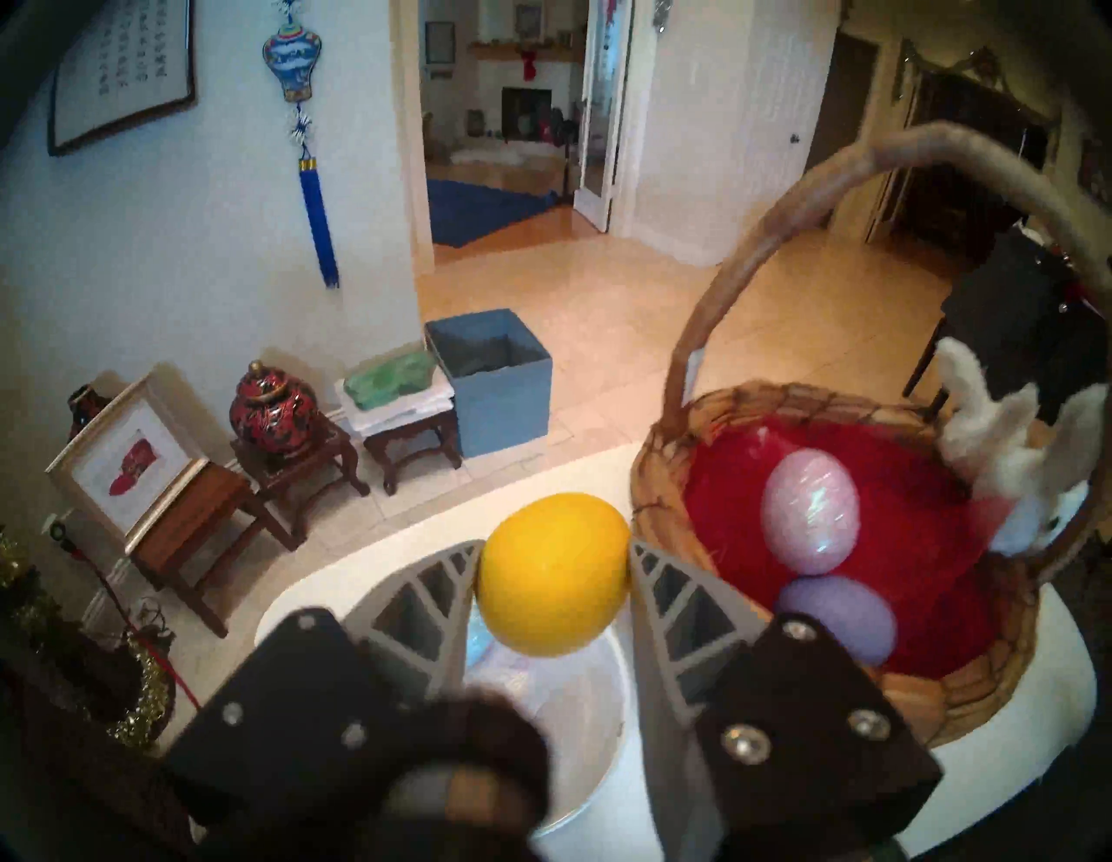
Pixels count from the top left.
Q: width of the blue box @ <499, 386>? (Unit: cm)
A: 32.0 cm
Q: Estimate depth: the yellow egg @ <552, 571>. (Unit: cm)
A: 10.0 cm
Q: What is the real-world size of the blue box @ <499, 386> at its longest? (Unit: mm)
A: 519 mm
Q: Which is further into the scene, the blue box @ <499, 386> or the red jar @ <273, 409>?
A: the blue box
